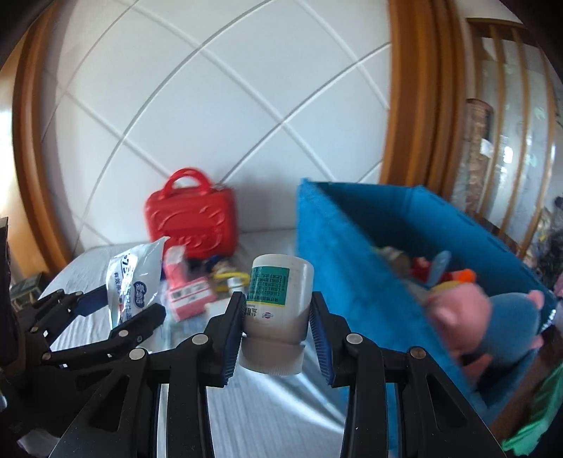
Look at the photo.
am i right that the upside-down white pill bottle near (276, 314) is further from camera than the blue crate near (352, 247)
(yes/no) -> No
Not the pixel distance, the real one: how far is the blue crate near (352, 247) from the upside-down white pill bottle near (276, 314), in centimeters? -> About 21.2 cm
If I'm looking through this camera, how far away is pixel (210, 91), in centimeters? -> About 59.2 cm
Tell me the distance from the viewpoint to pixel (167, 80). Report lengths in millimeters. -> About 520 mm
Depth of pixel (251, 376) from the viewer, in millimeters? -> About 357 mm
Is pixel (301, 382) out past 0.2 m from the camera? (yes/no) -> Yes
